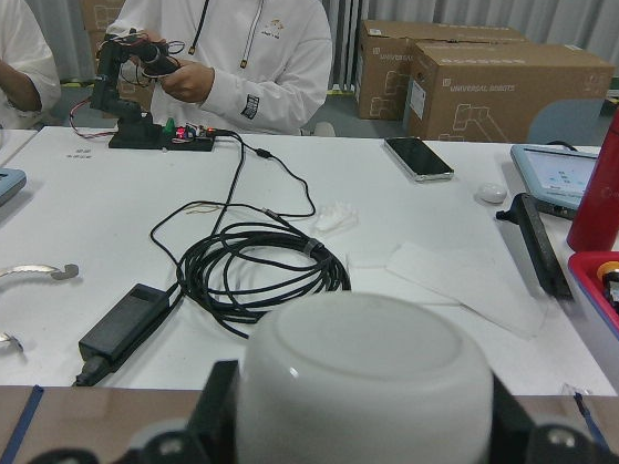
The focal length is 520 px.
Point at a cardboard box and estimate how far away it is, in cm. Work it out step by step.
Location: (508, 89)
Opposite edges: (410, 93), (606, 93)
Size in the image = 606 - 410 = 196 px
Actual size: about 98.3 cm
Depth = focal length * actual size / size in the image = 520 * 98.3 / 196 = 260.8 cm
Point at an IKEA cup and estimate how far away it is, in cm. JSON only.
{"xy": [362, 341], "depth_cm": 11.9}
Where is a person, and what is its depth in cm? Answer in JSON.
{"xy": [248, 42], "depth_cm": 129.8}
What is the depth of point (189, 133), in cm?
102.9
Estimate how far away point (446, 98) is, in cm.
251.5
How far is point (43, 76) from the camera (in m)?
1.366
